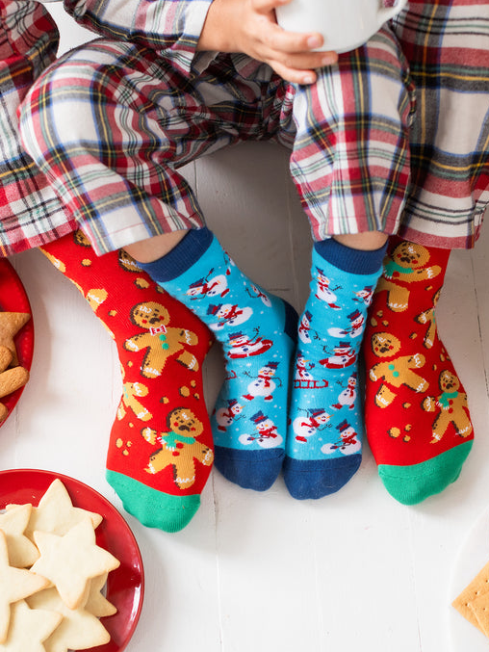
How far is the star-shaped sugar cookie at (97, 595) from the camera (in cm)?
86.1
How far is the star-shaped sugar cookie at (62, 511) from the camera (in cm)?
89.6
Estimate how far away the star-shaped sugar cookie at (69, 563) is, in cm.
85.1
